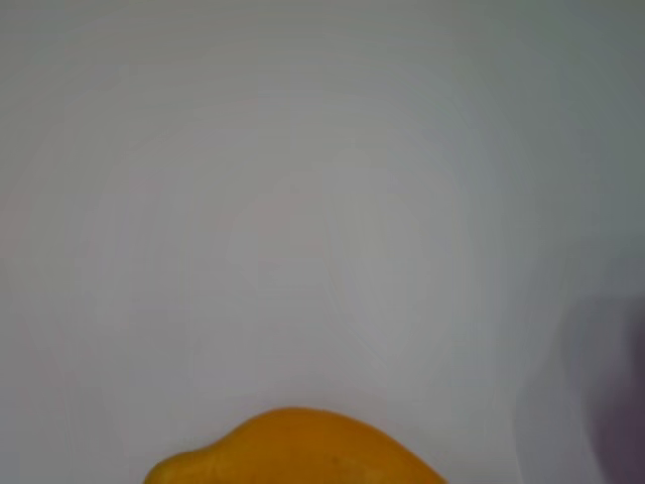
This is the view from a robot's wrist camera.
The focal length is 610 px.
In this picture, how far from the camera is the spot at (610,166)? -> 38.7 cm from the camera.
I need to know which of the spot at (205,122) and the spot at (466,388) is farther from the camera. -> I'd go with the spot at (205,122).
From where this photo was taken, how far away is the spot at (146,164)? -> 33.9 cm.
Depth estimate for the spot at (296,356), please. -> 27.5 cm.
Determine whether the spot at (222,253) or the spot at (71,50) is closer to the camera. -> The spot at (222,253), it seems.
